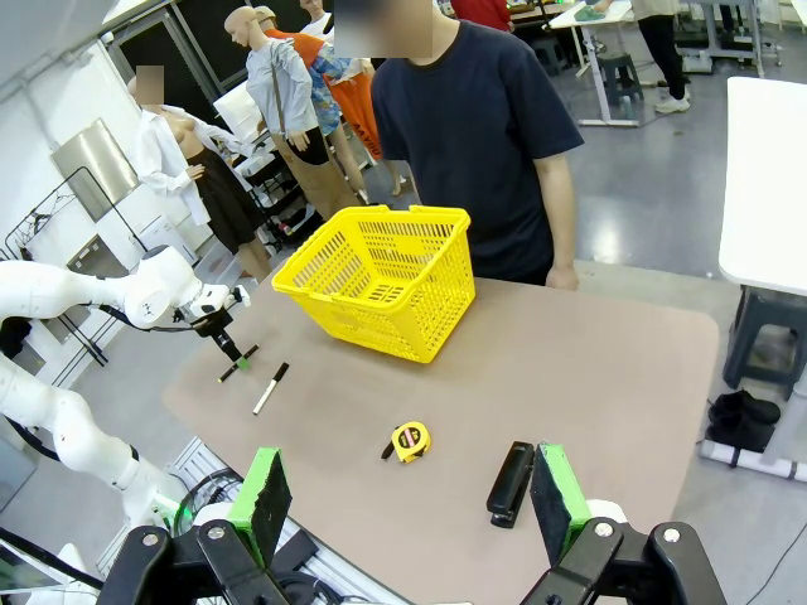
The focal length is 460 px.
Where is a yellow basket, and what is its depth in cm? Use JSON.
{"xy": [382, 277], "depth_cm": 106.0}
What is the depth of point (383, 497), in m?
0.668
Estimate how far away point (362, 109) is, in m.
2.978
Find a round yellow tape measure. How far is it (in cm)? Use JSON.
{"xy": [410, 441], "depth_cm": 70.5}
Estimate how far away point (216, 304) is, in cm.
92.3
